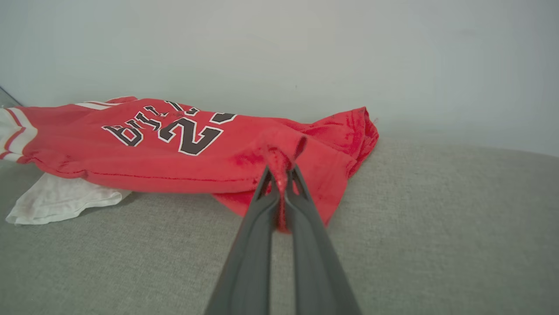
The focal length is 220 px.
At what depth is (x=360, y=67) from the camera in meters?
0.355

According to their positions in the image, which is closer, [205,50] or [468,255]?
[468,255]

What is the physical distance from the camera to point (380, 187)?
0.218 meters

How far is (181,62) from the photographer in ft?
1.373

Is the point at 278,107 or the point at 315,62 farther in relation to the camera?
the point at 278,107

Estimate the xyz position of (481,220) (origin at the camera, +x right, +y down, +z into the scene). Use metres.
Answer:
(0.189, 0.061, 0.189)

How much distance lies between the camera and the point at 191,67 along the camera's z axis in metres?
0.421

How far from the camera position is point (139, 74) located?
18.12 inches

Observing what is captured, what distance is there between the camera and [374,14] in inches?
11.64

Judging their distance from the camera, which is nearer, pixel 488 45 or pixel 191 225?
pixel 191 225

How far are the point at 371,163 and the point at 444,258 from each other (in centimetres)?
10.9

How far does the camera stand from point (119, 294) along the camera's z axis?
160 mm

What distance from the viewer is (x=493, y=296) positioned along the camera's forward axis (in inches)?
5.80

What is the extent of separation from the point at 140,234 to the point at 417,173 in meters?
0.287

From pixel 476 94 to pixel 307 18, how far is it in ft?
1.016

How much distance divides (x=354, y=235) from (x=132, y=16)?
487mm

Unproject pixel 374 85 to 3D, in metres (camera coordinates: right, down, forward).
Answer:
(0.171, -0.121, 0.373)

